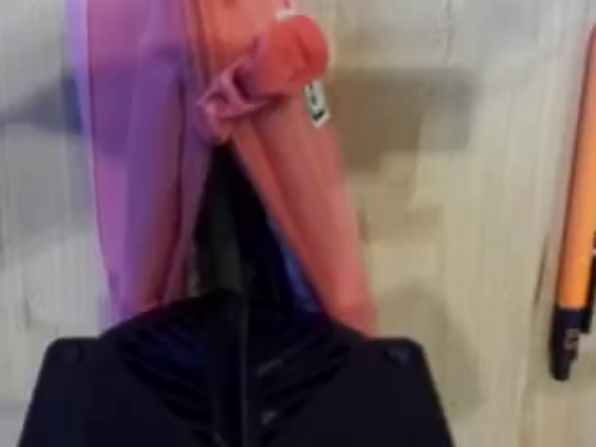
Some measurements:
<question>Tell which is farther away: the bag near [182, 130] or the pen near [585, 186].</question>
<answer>pen</answer>
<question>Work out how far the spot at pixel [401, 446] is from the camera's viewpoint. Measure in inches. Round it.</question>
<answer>5</answer>
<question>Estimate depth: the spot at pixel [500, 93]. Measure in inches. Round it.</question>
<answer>11</answer>
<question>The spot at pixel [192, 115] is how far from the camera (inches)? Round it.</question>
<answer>7</answer>
